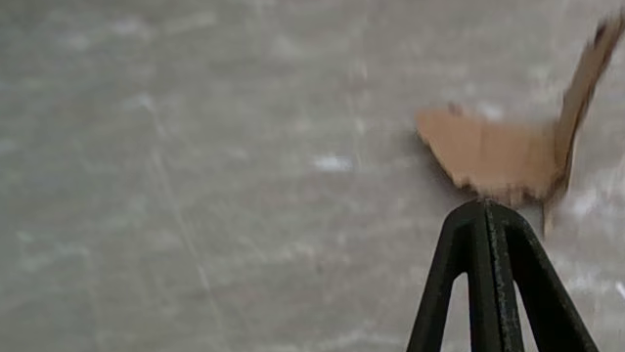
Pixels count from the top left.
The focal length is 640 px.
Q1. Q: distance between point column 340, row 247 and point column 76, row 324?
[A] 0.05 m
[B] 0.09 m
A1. [B]

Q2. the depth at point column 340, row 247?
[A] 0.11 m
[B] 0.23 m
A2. [B]

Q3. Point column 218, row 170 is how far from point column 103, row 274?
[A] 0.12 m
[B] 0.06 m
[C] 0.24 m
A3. [B]

